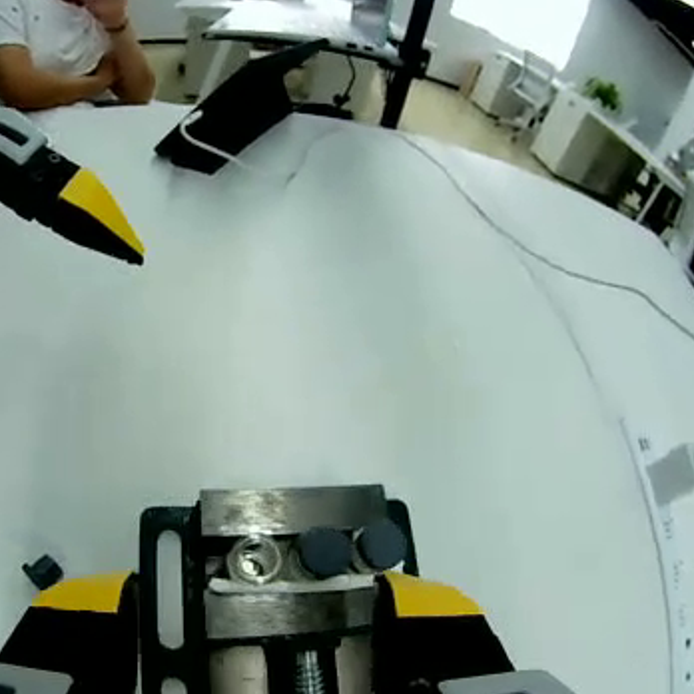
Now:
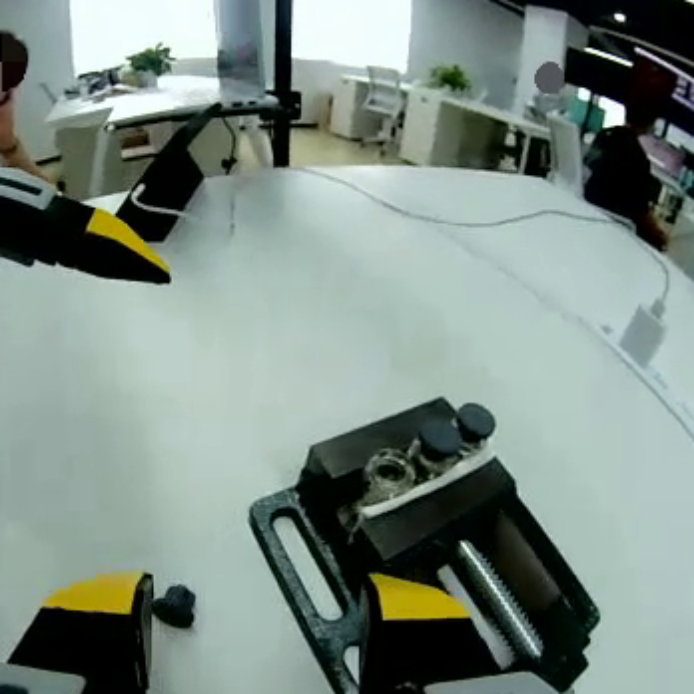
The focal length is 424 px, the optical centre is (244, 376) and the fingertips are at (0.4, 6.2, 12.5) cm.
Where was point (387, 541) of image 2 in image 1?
[227, 620]
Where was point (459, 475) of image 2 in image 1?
[337, 588]
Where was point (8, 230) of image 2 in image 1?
out of view
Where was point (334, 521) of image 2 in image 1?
[201, 567]
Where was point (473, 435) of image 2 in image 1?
[368, 560]
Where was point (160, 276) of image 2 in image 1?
[133, 256]
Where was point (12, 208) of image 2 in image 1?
out of view
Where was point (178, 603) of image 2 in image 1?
[44, 576]
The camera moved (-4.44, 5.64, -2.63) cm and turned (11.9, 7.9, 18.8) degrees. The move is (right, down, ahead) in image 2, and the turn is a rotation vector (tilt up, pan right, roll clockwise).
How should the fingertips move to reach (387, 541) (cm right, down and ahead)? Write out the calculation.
In image 1: (227, 620)
Lens distortion: too large to triangulate
Estimated depth ≈ 14.4 cm
Right of the camera ≈ 5.4 cm
Down from the camera ≈ 6.2 cm
From the fingertips = (right, down, depth) - fingertips = (5.4, 6.2, 14.4) - (0.4, 6.2, 12.5) = (5.0, 0.0, 1.9) cm
If I closed now, would that point be between the fingertips? no
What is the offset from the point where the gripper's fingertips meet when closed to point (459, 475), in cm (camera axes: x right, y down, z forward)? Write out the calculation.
In image 1: (337, 588)
Lens distortion: large, but it mostly cancels out here
With the camera's turn undone = (337, 588) rotated by (-11.9, -7.9, -18.8) degrees = (370, 663)
Shift in y = 663 - 475 = 188 px
Pixels from centre = 663 - 376 = 287 px
Depth = (focal length * move down - pixels from centre * move ahead) / shift = (424 * 5.64 - 287 * (-2.63)) / 188 = (2391.36 - (-754.81)) / 188 = 3146.17 / 188 = 16.7 cm
Right of the camera ≈ 9.5 cm
Down from the camera ≈ 4.4 cm
From the fingertips = (right, down, depth) - fingertips = (9.5, 4.4, 16.7) - (0.4, 6.2, 12.5) = (9.1, -1.8, 4.2) cm
If I closed now, would that point be between the fingertips? no
